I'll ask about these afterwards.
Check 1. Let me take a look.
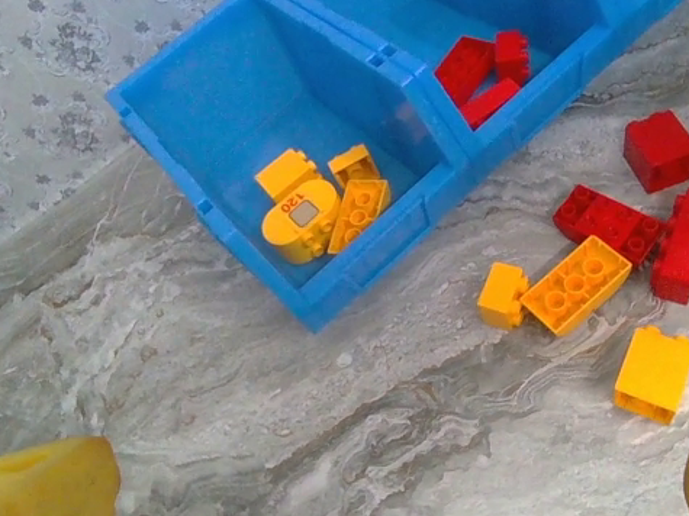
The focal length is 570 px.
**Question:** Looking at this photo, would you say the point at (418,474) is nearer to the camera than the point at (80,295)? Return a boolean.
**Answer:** True

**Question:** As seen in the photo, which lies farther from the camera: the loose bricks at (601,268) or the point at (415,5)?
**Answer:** The point at (415,5).

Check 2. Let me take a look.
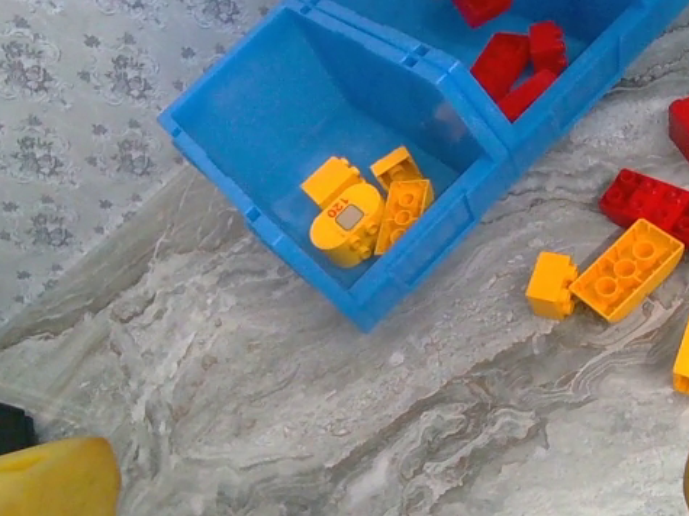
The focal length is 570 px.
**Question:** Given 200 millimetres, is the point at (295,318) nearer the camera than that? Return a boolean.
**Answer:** False

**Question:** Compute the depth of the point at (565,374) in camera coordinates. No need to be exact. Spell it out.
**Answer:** Three hundred thirty-seven millimetres.

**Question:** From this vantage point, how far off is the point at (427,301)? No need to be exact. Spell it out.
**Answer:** Four hundred seven millimetres.

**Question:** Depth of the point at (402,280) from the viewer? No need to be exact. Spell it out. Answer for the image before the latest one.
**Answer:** Four hundred eight millimetres.

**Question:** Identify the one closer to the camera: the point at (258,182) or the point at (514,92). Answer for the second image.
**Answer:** The point at (514,92).

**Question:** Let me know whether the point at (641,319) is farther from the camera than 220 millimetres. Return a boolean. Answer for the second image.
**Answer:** True

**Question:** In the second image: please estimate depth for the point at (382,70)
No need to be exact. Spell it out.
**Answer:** Four hundred six millimetres.

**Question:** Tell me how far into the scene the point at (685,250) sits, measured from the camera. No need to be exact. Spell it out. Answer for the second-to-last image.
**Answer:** Three hundred thirteen millimetres.

